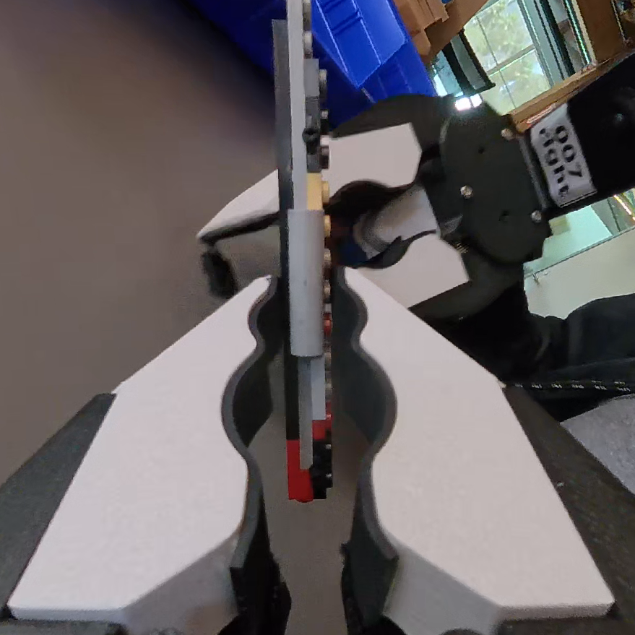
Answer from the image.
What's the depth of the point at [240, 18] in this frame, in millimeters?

373 mm.

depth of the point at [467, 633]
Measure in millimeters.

60 mm.

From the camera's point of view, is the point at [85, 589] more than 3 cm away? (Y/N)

Y.

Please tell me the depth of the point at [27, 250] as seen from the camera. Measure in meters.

0.159 m.

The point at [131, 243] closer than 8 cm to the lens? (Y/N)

N.

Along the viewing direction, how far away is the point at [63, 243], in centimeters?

17.4 cm.

